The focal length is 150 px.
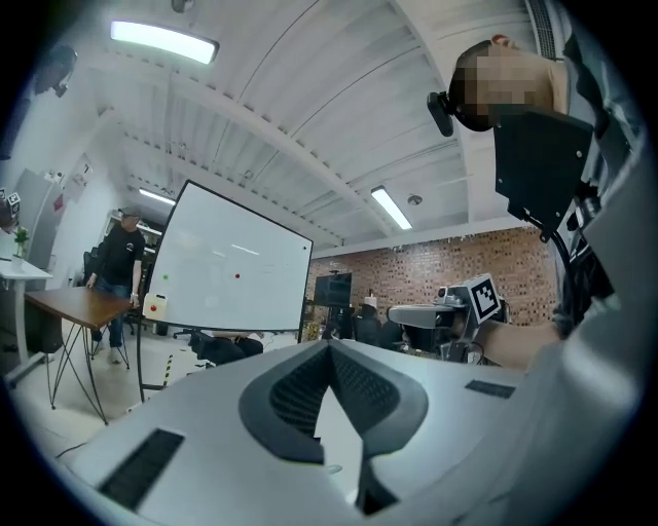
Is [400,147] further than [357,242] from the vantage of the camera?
No

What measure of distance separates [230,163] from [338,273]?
3.455 m

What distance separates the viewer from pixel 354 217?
3.867 metres

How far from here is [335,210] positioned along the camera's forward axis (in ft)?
11.878

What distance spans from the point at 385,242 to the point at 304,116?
11.210 ft

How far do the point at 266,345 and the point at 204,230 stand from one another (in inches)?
129.29

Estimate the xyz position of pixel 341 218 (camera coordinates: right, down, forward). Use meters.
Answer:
(0.272, -1.082, 3.979)

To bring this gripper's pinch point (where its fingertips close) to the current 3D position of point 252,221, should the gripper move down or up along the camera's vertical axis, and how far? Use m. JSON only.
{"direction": "up", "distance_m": 0.390}

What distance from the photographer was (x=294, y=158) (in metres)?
1.992

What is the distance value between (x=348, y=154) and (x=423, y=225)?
2.624m

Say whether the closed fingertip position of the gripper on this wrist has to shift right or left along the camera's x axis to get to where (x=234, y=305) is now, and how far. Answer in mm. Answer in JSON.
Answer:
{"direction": "left", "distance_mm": 764}

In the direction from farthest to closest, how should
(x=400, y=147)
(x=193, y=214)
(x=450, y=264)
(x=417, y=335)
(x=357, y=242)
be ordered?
(x=357, y=242) → (x=450, y=264) → (x=400, y=147) → (x=193, y=214) → (x=417, y=335)

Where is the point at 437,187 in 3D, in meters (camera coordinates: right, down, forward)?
(1.966, -1.340, 2.403)

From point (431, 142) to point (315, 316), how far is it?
5.316 m

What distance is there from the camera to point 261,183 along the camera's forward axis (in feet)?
9.315

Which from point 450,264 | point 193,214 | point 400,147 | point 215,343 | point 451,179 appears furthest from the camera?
point 450,264

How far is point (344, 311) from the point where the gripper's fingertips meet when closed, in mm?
3996

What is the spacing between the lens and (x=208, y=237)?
38.00 inches

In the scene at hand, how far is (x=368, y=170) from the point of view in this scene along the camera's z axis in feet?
7.678

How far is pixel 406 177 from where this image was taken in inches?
92.50

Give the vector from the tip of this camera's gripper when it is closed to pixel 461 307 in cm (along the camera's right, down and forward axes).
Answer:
(20.9, 2.8, 10.0)

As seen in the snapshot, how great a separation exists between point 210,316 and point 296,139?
2.377m

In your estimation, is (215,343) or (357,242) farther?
(357,242)

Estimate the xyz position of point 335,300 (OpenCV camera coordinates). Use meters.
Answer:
(0.104, 1.016, 3.748)

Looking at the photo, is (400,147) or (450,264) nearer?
(400,147)

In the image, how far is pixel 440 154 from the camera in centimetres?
175.6

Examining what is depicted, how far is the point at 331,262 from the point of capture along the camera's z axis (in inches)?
205.78
